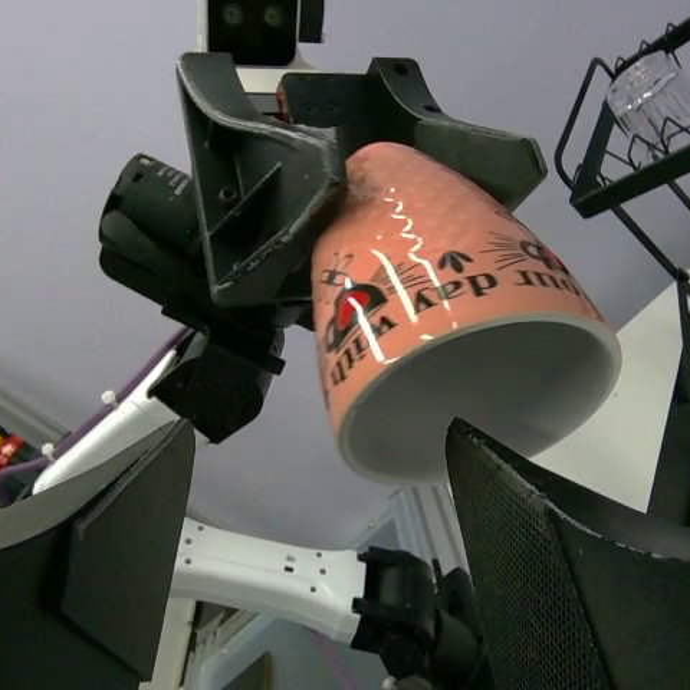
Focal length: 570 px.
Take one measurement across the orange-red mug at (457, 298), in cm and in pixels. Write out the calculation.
Actual size ≈ 5.6 cm
Edge pixels: (317, 338), (566, 268)
Size in pixels = √((566 − 317)² + (338 − 268)²) = 259 px
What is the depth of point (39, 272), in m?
0.659
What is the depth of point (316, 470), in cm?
79.4
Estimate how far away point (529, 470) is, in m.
0.104
